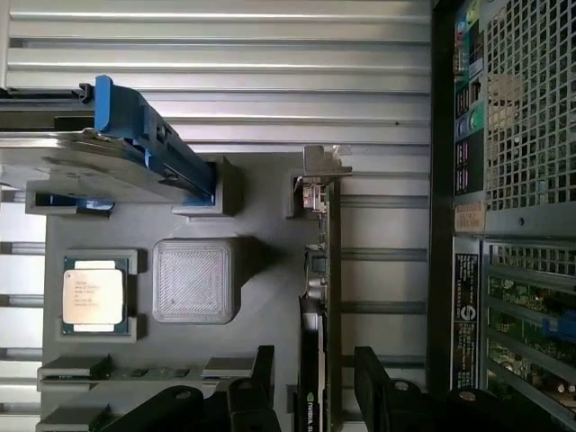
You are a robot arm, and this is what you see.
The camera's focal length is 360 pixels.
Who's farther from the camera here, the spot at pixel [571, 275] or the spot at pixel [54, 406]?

Of the spot at pixel [571, 275] and the spot at pixel [54, 406], the one sitting further away is the spot at pixel [54, 406].

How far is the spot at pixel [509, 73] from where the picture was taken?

The spot at pixel [509, 73] sits 19 centimeters from the camera.

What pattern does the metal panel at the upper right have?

It has a grid of many small holes.

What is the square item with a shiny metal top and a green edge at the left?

A computer processor (CPU)

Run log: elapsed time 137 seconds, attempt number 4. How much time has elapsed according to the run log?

137 seconds

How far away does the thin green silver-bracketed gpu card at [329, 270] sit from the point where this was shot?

The thin green silver-bracketed gpu card at [329, 270] has a depth from the camera of 18 centimeters.

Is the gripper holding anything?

It does not appear to be holding anything, as its two black fingers are spread apart.

